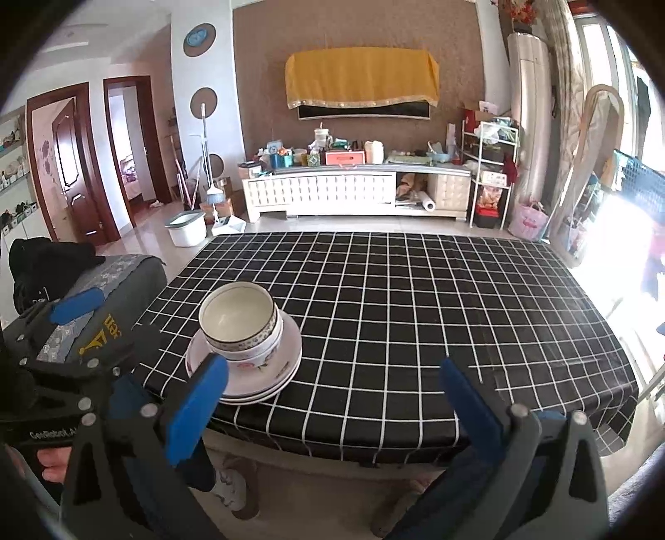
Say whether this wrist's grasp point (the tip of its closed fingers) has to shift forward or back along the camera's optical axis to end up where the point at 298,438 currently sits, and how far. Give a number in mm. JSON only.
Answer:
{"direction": "forward", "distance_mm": 150}

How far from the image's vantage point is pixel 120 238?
2.17 meters

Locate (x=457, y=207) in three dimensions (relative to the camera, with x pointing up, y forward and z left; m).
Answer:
(0.570, 1.737, -0.965)

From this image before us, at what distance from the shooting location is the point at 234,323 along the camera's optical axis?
306 millimetres

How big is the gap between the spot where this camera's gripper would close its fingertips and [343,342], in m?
0.28

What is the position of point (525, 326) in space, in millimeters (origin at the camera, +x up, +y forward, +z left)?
(-88, 386, -375)

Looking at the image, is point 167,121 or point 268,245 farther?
point 167,121

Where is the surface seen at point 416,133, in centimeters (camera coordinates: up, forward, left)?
(118.8, 171.4, -67.2)

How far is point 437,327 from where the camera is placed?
0.41 m

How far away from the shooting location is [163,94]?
2.12 m

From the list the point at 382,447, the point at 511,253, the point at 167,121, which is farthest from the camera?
the point at 167,121

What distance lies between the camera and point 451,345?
37.8cm

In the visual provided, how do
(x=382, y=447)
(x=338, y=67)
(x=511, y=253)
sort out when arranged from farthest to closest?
1. (x=338, y=67)
2. (x=511, y=253)
3. (x=382, y=447)

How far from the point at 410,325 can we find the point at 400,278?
0.14 m

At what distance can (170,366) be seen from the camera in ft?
1.19

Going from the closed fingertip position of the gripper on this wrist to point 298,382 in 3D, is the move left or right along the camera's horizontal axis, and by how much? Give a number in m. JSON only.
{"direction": "left", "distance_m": 0.051}

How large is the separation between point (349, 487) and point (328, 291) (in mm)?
476

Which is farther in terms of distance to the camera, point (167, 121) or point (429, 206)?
point (167, 121)

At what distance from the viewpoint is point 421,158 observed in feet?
5.30

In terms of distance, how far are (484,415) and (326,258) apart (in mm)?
561

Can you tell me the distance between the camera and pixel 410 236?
2.282ft

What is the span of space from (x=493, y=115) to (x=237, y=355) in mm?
2179

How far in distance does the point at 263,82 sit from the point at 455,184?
1.76 m

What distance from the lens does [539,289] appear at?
46.6 centimetres

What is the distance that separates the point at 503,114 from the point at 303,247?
2.10 meters

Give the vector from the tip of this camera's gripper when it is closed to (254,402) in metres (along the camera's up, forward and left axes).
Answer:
(-0.120, 0.161, 0.102)

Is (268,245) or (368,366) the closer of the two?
(368,366)
